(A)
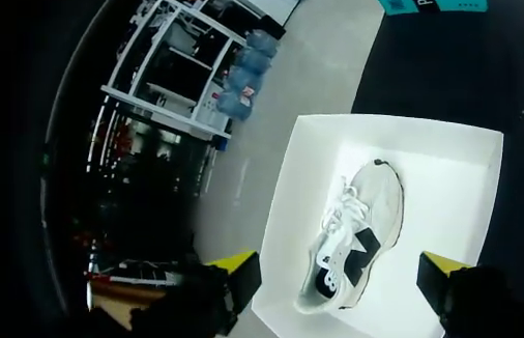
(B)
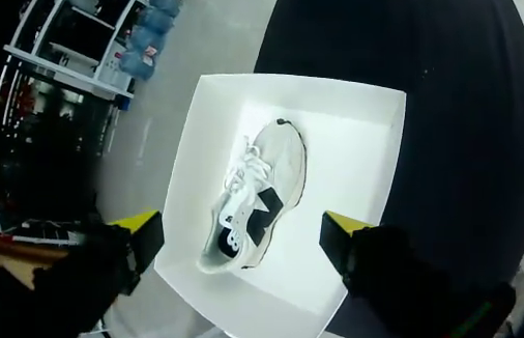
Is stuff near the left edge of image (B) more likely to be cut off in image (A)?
no

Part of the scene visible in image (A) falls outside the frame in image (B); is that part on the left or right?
left

